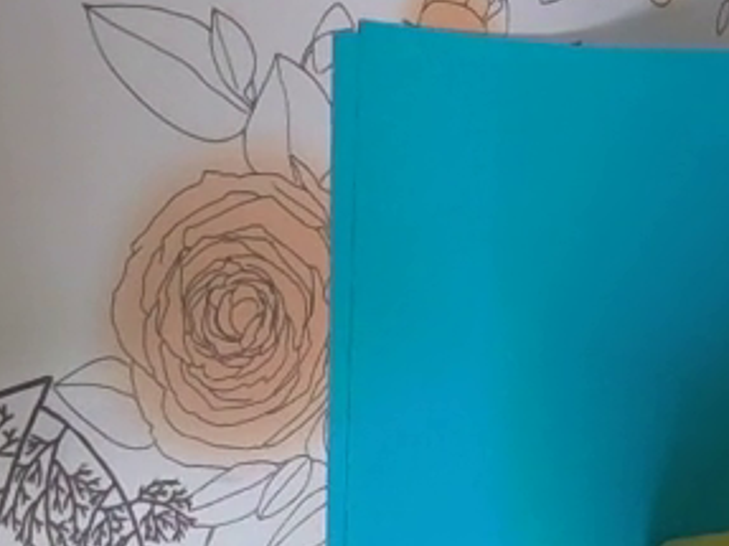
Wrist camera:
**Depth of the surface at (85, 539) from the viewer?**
around 12.3 cm

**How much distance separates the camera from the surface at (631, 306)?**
around 17.1 cm

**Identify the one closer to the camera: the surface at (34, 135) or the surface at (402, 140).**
the surface at (34, 135)

